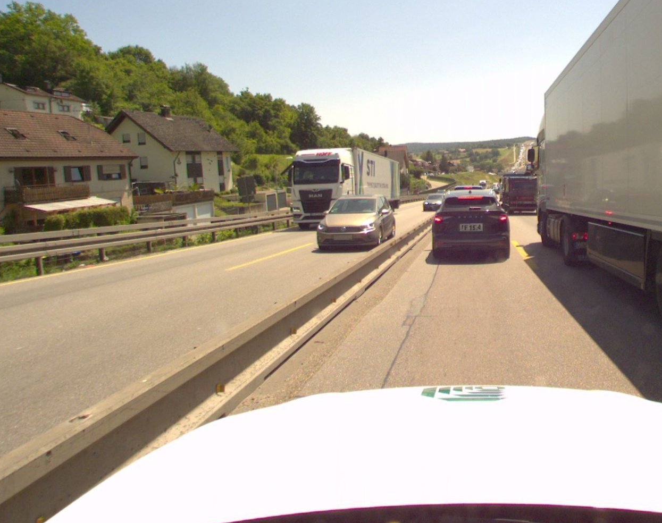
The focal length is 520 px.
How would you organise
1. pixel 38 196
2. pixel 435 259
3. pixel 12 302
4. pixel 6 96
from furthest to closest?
pixel 6 96
pixel 38 196
pixel 435 259
pixel 12 302

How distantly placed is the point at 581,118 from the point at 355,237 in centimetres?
853

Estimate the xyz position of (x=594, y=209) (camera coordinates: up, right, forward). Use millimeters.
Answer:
(745, 4067, 7276)

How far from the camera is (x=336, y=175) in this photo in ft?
89.4

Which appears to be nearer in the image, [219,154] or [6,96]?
[219,154]

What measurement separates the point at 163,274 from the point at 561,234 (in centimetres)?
826

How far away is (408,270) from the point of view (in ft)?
34.3

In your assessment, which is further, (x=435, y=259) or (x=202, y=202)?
(x=202, y=202)

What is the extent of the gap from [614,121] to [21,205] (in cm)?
4106

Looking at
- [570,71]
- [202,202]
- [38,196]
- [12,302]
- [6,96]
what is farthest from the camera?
[6,96]

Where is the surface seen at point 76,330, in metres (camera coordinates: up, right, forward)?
(-0.73, -2.81, 7.07)

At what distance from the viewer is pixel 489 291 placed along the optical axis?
309 inches

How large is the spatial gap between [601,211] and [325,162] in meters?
19.2

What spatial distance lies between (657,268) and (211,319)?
17.5 ft

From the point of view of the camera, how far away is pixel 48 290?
1059 cm

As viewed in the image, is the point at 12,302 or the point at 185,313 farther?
the point at 12,302

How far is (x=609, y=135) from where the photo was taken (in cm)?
630

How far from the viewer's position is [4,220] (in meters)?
40.5

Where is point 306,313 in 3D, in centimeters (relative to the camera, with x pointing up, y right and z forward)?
(-54, -20, 594)

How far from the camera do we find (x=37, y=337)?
6.96 m

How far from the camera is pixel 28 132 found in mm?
44204

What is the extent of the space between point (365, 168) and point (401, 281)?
19.9m

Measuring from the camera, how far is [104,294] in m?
9.80
